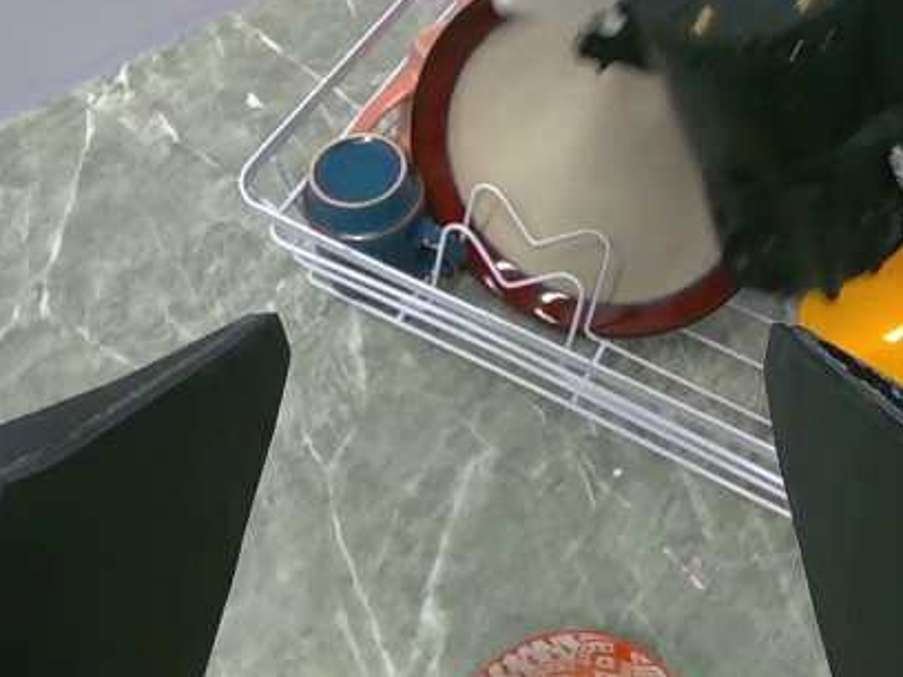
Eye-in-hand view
**Question:** Viewed in portrait after an anticlockwise quarter-turn, does the dish rack seen at 607,388 lie toward the top or bottom?
A) bottom
B) top
**Answer:** B

**Question:** Which side should I shove the dish rack seen at 607,388 from, right or left, so it slides out of the frame across the closer side edge?
A) left
B) right
**Answer:** A

